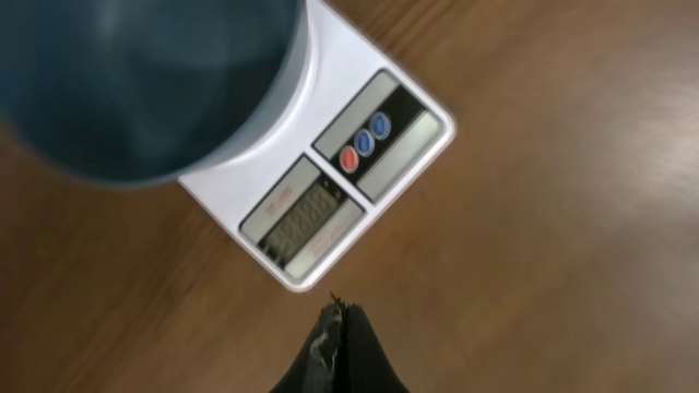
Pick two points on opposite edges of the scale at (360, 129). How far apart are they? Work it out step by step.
True span ≈ 15.3 cm
Edge pixels: (228, 232), (390, 59)
Span in pixels = √((390 − 228)² + (232 − 59)²) = 237 px
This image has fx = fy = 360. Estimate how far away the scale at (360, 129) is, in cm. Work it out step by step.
Depth = focal length × true span ÷ span in pixels = 360 × 15.3 ÷ 237 = 23.2 cm
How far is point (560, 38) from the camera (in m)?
0.22
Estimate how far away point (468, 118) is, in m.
0.23
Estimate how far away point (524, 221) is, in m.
0.23
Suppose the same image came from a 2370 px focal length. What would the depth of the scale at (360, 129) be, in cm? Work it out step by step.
Depth = focal length × true span ÷ span in pixels = 2370 × 15.3 ÷ 237 = 153.0 cm
